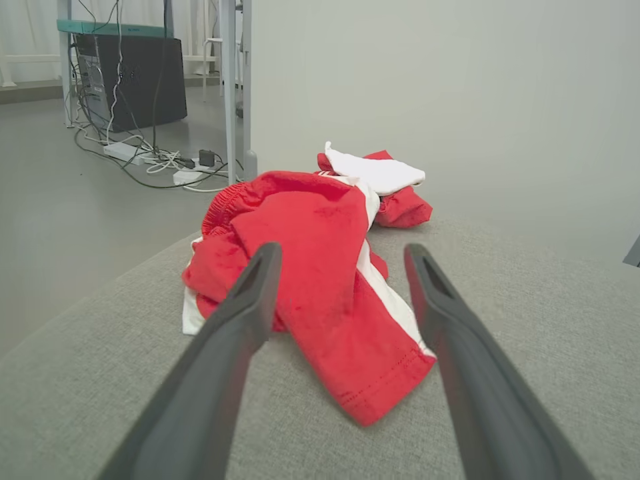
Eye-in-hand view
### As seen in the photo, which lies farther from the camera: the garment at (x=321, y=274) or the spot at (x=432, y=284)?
garment at (x=321, y=274)

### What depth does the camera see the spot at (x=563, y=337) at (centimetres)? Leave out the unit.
25.0

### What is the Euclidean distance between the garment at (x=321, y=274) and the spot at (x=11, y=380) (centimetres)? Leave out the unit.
22.2

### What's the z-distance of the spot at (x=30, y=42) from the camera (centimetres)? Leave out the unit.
219.5

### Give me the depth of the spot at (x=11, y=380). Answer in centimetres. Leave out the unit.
23.3

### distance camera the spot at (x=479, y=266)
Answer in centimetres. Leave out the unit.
33.7

